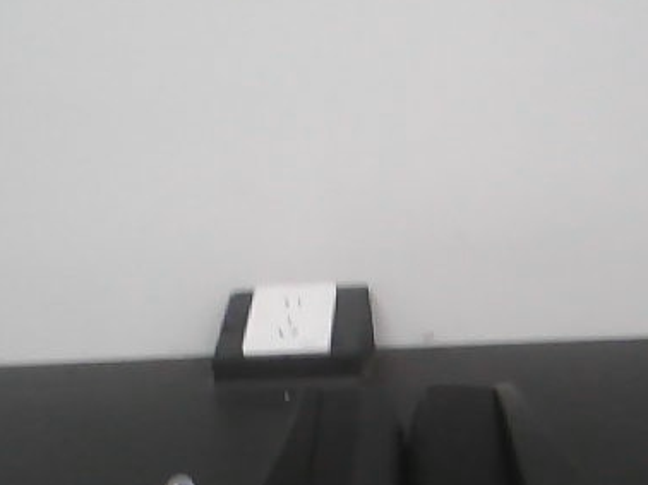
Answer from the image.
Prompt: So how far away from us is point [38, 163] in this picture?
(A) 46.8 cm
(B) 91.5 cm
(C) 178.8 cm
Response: (B) 91.5 cm

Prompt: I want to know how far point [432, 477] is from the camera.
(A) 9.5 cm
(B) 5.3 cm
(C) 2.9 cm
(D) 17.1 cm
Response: (A) 9.5 cm

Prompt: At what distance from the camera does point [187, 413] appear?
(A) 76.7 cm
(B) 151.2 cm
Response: (A) 76.7 cm

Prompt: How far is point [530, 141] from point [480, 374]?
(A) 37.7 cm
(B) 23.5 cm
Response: (B) 23.5 cm

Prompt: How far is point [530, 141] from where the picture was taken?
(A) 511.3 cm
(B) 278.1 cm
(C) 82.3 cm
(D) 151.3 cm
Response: (C) 82.3 cm

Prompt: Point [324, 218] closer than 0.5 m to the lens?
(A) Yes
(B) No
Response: (B) No

